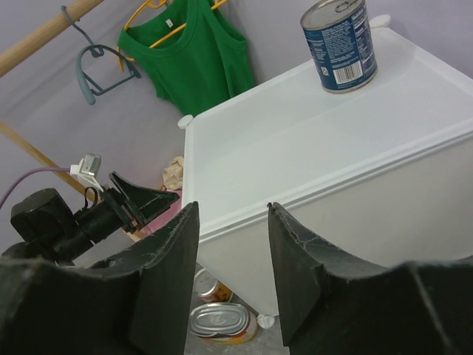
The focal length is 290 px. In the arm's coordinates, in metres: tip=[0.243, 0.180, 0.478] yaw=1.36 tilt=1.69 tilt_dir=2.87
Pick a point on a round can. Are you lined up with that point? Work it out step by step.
Round can: pixel (335, 25)
Spot straight below the gripper: (317, 318)
Error right in the picture ≈ 0.118 m
Error up in the picture ≈ 0.299 m
Picture right, in the arm's axes = (cos(yaw), sin(yaw)) = (cos(1.36), sin(1.36)) = (0.209, 0.978)
Picture up, in the arm's axes = (-sin(yaw), cos(yaw)) = (-0.978, 0.209)
Move = error right · picture right + error up · picture up = 0.118 · (0.209, 0.978) + 0.299 · (-0.978, 0.209) = (-0.268, 0.178) m
Goal = tip + move = (0.243, 0.180) + (-0.268, 0.178) = (-0.025, 0.358) m
Distance to move = √((-0.268)² + 0.178²) = 0.322 m
Lined up (within 0.02 m)? 0.322 ≥ 0.02, so no
